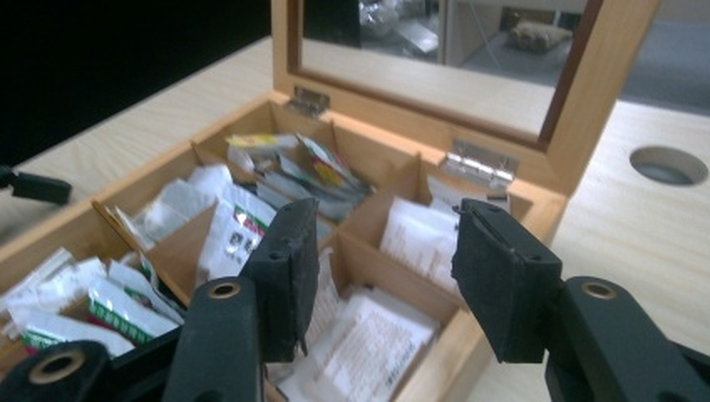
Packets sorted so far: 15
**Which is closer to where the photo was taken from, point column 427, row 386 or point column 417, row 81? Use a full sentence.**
In this photo, of point column 427, row 386 and point column 417, row 81, the one closer to the camera is point column 427, row 386.

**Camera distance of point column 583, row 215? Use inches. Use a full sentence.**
The camera sees point column 583, row 215 at a depth of 10.1 in.

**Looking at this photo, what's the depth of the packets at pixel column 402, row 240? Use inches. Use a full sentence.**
Relative to the camera, the packets at pixel column 402, row 240 sit at a depth of 7.8 in.

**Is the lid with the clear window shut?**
No

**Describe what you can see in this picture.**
Two dark gripper fingers are in front of an open wooden box with a windowed lid, divided into compartments holding small packets, on a light wood-grain table.

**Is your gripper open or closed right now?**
Open

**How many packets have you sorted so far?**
15 packets

